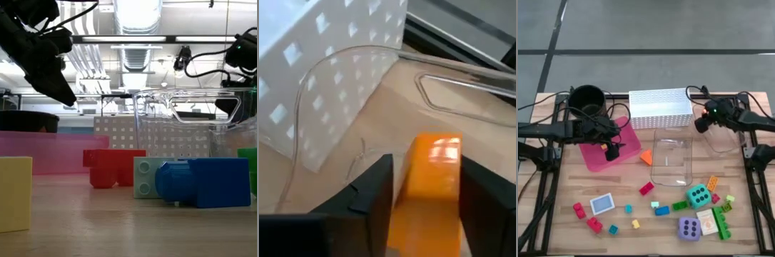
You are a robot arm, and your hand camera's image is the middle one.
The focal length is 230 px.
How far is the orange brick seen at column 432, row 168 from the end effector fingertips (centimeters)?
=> 2.0
